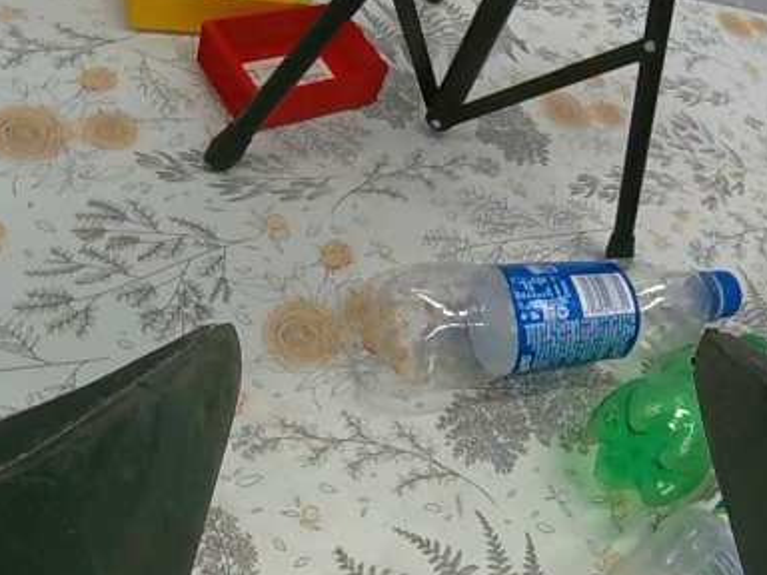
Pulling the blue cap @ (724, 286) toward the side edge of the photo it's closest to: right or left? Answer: right
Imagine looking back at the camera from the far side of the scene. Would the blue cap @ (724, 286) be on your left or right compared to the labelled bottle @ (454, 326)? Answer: left
